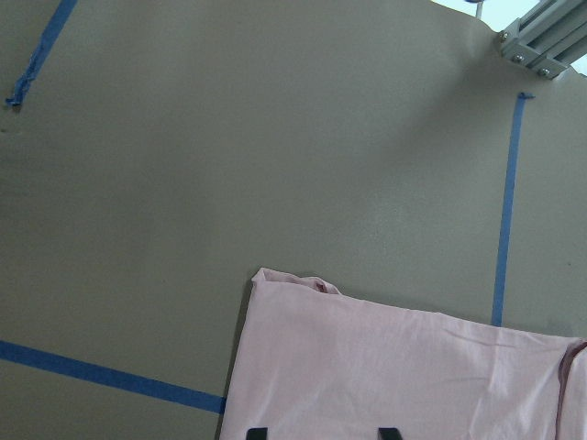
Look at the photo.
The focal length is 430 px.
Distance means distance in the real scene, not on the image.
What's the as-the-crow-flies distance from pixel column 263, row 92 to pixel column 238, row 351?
~20.2 cm
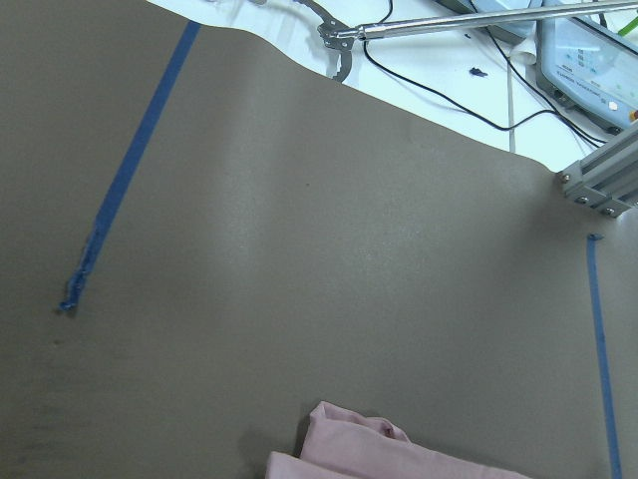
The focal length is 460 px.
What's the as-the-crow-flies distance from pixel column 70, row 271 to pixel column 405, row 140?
~28.3 cm
